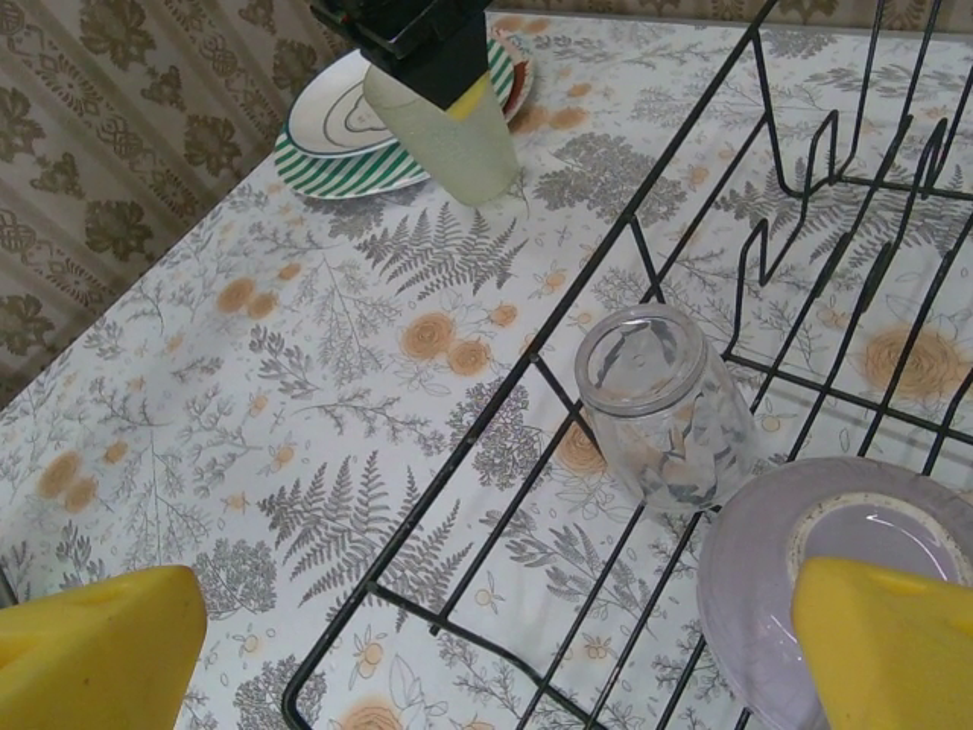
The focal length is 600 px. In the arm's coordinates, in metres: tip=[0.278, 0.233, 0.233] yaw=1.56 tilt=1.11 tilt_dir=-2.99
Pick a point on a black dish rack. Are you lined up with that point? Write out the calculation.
Black dish rack: pixel (441, 624)
Going straight down, the gripper lands at: (652, 724)
Offset right in the picture ~ -0.076 m
Offset up in the picture ~ 0.035 m
Picture right, in the arm's axes = (cos(yaw), sin(yaw)) = (cos(1.56), sin(1.56)) = (0.011, 1.000)
Picture up, in the arm's axes = (-sin(yaw), cos(yaw)) = (-1.000, 0.011)
Move = offset right * picture right + offset up * picture up = -0.076 * (0.011, 1.000) + 0.035 * (-1.000, 0.011) = (-0.036, -0.076) m
Goal = tip + move = (0.278, 0.233) + (-0.036, -0.076) = (0.242, 0.157) m
Distance to move = sqrt((-0.036)**2 + (-0.076)**2) = 0.084 m
Lined up (within 0.02 m)? 0.084 >= 0.02, so no
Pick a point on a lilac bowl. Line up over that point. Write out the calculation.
Lilac bowl: pixel (867, 510)
Going straight down, the gripper lands at: (652, 724)
Offset right in the picture ~ 0.089 m
Offset up in the picture ~ 0.049 m
Picture right, in the arm's axes = (cos(yaw), sin(yaw)) = (cos(1.56), sin(1.56)) = (0.011, 1.000)
Picture up, in the arm's axes = (-sin(yaw), cos(yaw)) = (-1.000, 0.011)
Move = offset right * picture right + offset up * picture up = 0.089 * (0.011, 1.000) + 0.049 * (-1.000, 0.011) = (-0.048, 0.090) m
Goal = tip + move = (0.278, 0.233) + (-0.048, 0.090) = (0.230, 0.323) m
Distance to move = sqrt((-0.048)**2 + 0.090**2) = 0.102 m
Already lined up (within 0.02 m)? 0.102 >= 0.02, so no
